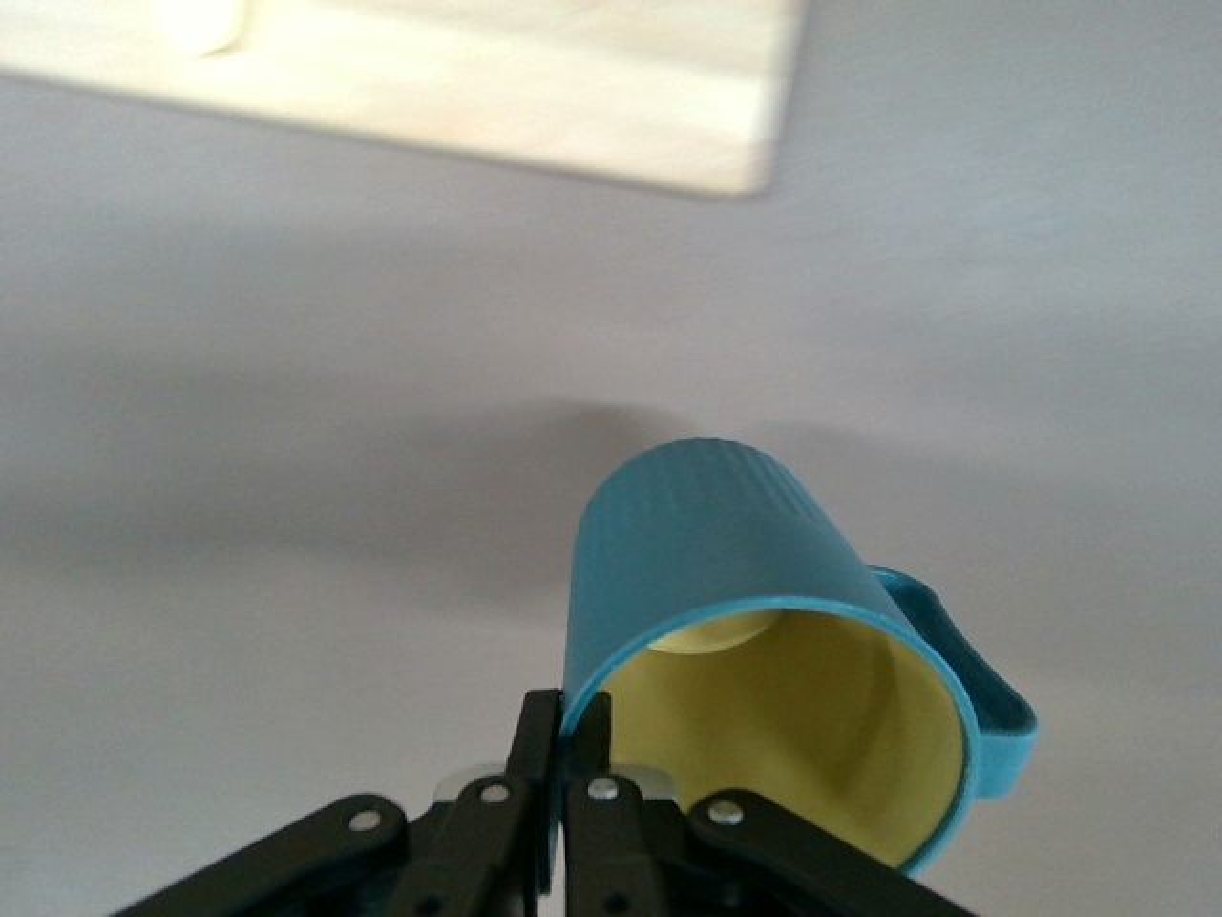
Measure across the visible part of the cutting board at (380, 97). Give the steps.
Actual size: about 21.6 cm
Endpoints: (142, 97), (783, 97)
Size in the image = 783 - 142 = 641 px
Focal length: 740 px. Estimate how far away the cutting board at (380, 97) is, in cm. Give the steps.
Depth = focal length * actual size / size in the image = 740 * 21.6 / 641 = 24.9 cm
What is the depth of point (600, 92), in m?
0.241
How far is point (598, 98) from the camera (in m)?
0.242
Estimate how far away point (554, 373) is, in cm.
28.0
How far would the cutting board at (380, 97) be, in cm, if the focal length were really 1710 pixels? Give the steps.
Depth = focal length * actual size / size in the image = 1710 * 21.6 / 641 = 57.6 cm
